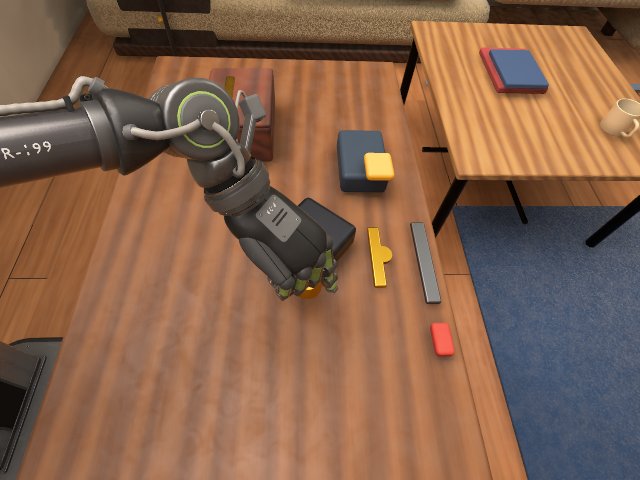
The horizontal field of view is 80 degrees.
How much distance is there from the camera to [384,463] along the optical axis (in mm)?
493

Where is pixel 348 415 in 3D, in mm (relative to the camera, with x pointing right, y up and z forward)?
(39, -241, 522)

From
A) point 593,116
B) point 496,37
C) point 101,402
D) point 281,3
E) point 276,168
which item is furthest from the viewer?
point 281,3

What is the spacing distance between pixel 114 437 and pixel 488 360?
124.1cm

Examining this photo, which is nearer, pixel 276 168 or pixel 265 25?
pixel 276 168

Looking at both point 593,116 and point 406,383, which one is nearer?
point 406,383

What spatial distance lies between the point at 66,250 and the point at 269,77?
123.7 centimetres

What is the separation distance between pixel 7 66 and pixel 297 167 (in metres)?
1.867

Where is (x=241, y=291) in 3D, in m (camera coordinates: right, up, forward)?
(-0.127, -0.083, 0.613)

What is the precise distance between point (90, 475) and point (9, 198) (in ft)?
5.381

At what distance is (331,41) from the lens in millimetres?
2211

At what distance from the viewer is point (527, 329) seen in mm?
1418

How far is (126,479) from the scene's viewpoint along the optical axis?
470mm

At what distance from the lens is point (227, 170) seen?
1.070ft

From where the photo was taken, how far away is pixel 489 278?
1527 mm

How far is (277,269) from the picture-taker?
0.371 meters

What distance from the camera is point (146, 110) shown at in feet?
0.913

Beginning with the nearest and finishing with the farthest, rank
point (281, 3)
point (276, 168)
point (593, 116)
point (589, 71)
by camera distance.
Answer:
point (276, 168), point (593, 116), point (589, 71), point (281, 3)

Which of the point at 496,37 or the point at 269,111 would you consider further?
the point at 496,37

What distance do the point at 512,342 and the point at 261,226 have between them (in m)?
1.331

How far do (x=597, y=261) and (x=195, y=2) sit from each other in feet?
7.492

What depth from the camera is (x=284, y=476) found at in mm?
480

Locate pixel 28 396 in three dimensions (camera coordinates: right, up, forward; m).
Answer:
(-0.762, -0.409, 0.995)
